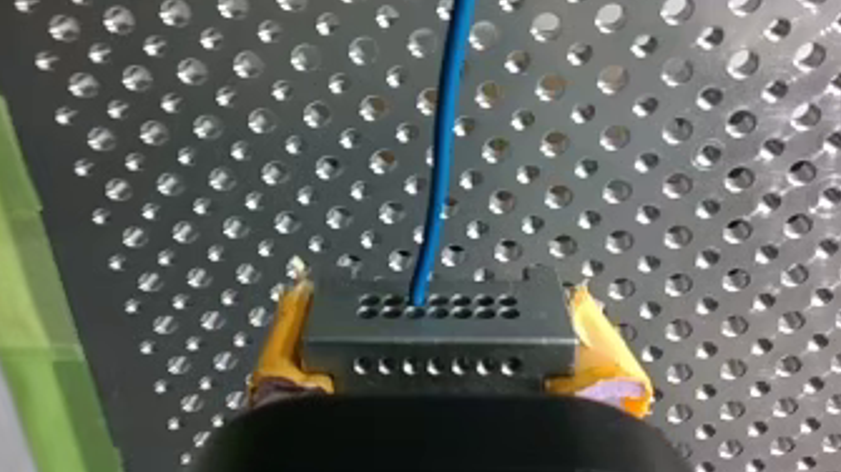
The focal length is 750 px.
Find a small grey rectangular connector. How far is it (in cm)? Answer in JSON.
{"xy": [485, 342], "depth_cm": 11.2}
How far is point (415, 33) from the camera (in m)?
0.25
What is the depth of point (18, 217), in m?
0.29
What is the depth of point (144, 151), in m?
0.27
